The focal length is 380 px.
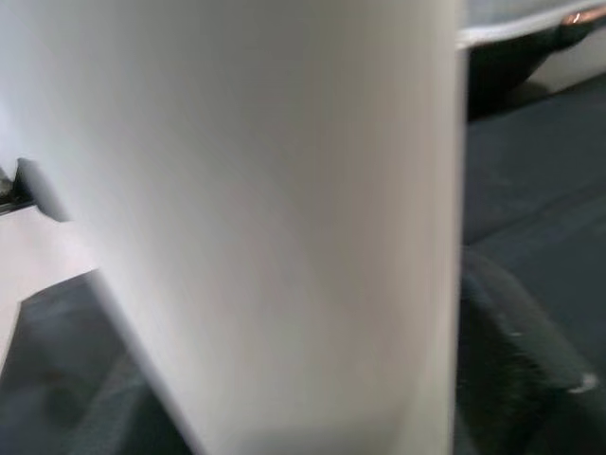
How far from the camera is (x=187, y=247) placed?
4.9 cm

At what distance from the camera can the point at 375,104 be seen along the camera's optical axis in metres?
0.06

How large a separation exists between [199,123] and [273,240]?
0.02 m

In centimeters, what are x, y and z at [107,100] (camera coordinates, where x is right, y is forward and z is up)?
(-2.6, 5.0, 1.7)

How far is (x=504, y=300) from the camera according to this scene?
64 mm

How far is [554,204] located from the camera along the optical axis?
0.36 metres

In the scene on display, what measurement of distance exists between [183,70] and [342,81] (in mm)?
18

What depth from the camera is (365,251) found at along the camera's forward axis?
5.1 cm

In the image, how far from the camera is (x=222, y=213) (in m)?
0.05

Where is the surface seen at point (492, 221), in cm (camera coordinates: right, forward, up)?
(17.0, 35.2, 0.5)

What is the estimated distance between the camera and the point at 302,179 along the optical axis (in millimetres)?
46

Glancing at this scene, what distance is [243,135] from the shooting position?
44 millimetres

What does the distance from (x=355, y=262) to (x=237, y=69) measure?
2.8cm

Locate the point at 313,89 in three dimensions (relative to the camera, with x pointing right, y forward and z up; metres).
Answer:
(0.001, 0.043, 0.015)

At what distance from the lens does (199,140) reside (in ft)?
0.14

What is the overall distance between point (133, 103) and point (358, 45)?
0.03 metres
